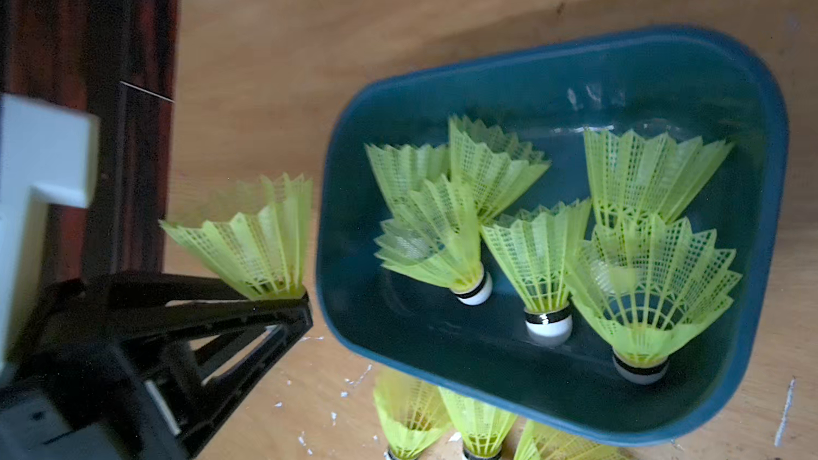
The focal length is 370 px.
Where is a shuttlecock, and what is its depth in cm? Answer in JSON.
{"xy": [534, 240], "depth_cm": 18.5}
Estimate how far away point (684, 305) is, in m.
0.15
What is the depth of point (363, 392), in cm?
32.0
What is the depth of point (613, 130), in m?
0.21
